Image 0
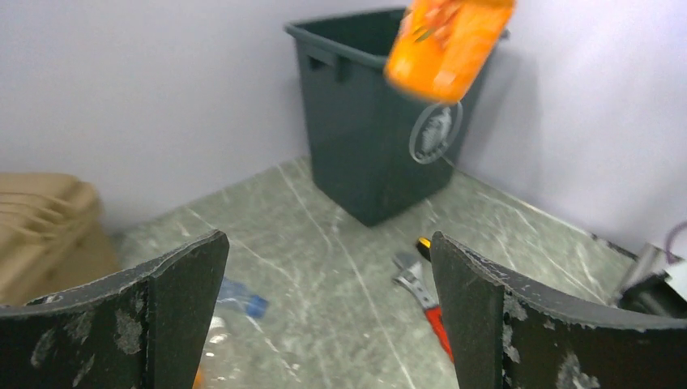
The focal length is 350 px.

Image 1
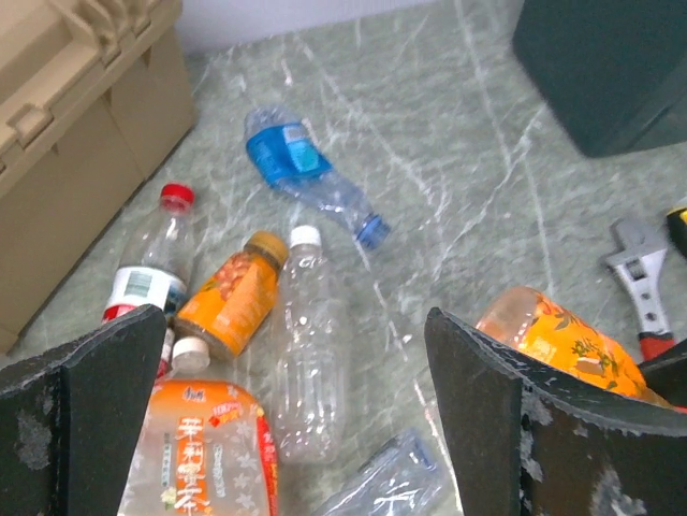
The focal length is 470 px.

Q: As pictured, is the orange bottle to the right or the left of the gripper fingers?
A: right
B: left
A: B
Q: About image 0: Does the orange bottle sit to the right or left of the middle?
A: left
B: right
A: B
